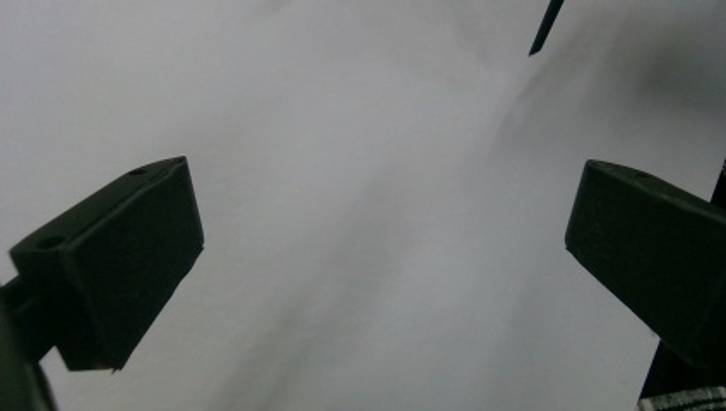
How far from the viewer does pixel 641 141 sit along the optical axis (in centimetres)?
22.3

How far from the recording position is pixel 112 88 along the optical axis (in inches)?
7.84

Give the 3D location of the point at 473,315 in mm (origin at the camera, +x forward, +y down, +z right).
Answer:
(168, 50, 51)

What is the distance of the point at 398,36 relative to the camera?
23.6cm

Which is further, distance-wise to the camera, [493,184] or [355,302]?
[493,184]

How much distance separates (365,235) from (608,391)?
0.413 ft

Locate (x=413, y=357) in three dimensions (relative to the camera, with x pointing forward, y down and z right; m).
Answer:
(0.158, 0.065, 0.022)

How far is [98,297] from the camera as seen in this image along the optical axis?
0.191ft

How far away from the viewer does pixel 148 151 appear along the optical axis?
18.5 centimetres

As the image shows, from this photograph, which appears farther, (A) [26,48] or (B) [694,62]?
(B) [694,62]

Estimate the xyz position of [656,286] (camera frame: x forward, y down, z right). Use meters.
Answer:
(0.069, 0.016, 0.056)

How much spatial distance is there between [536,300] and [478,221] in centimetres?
4.6

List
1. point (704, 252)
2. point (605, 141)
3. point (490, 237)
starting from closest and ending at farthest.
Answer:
point (704, 252), point (490, 237), point (605, 141)

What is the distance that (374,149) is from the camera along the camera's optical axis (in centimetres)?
19.9

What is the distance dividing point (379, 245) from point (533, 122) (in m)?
0.123

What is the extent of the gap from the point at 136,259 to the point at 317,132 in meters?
0.143

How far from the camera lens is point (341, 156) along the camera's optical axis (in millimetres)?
196

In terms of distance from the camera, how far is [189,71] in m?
0.209

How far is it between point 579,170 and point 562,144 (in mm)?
18

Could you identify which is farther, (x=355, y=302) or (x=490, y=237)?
(x=490, y=237)

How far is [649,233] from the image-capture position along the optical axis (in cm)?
7.0

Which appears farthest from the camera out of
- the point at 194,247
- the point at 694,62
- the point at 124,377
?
the point at 694,62

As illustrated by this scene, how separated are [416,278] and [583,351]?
8.1cm
